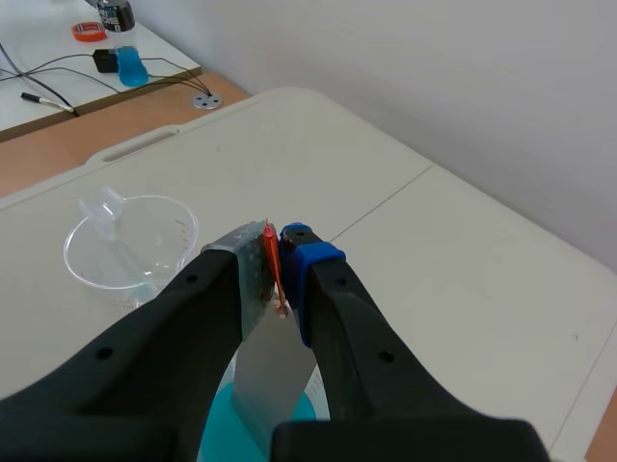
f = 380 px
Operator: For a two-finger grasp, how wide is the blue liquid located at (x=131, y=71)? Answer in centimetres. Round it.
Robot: Just about 6 cm.
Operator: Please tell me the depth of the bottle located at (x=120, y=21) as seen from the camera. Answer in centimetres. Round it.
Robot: 83 cm from the camera.
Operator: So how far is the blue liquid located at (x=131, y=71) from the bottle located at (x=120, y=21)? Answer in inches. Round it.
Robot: Somewhere around 5 in.
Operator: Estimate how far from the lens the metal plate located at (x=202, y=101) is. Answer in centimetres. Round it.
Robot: Close to 94 cm.
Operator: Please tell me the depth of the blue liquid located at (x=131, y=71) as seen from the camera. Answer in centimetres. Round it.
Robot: Roughly 93 cm.
